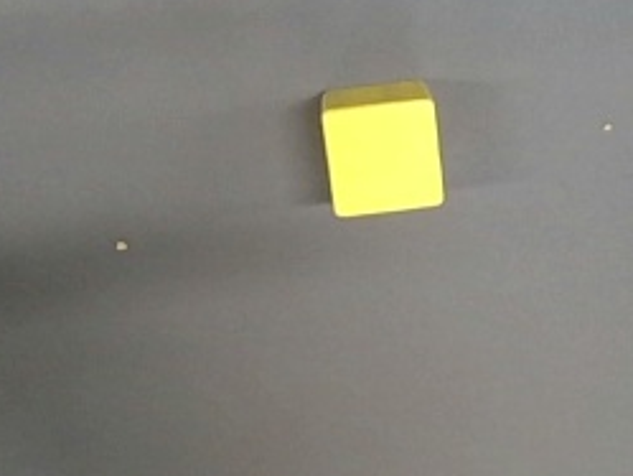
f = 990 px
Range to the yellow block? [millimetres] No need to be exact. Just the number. 436
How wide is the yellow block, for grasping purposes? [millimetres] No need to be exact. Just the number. 49
